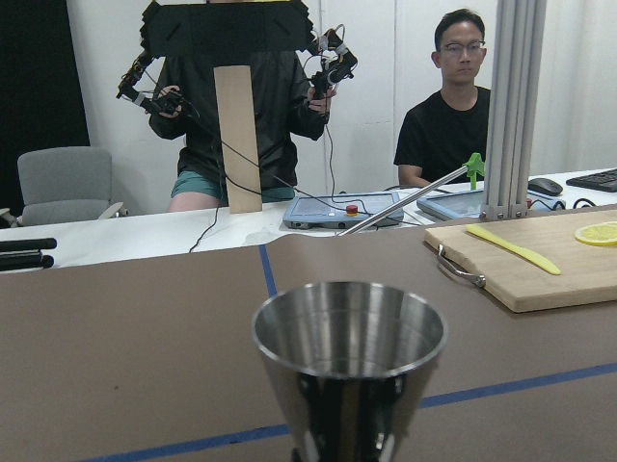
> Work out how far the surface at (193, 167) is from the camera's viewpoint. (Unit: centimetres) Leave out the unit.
148.2
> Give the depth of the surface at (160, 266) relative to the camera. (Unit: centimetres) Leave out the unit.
70.8
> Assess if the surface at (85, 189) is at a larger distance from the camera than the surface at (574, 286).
Yes
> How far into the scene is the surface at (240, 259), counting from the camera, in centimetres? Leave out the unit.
69.4
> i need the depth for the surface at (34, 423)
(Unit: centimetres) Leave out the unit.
37.1
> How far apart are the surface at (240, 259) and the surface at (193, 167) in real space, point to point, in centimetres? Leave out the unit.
87.3
